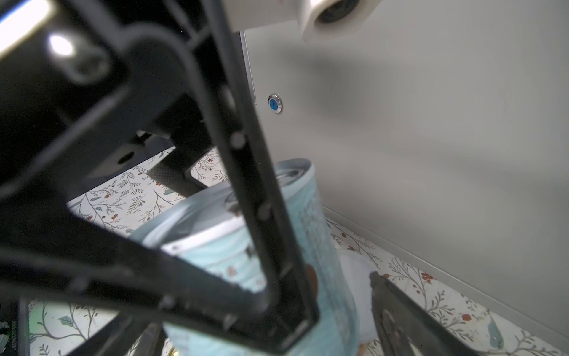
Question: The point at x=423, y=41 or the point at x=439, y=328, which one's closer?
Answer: the point at x=439, y=328

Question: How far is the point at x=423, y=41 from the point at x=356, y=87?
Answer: 6.1 centimetres

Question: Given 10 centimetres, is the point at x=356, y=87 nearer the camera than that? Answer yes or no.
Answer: no

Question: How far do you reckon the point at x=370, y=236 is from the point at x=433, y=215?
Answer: 10.0 centimetres

